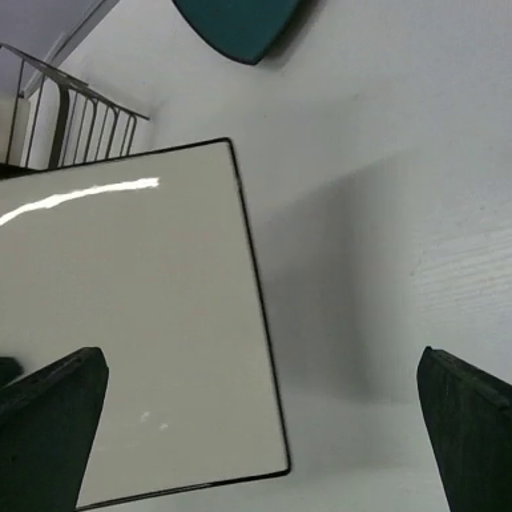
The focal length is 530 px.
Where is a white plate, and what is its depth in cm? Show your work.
Position in the image: (92, 325)
Edges: (58, 170), (120, 502)
Size in pixels = √((120 − 58)² + (502 − 170)²) = 338 px
Physical size ≈ 20.4 cm
Distance from the camera = focal length × physical size / size in pixels = 530 × 20.4 / 338 = 32.0 cm
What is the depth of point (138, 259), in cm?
31.9
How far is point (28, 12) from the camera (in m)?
0.714
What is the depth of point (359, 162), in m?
0.389
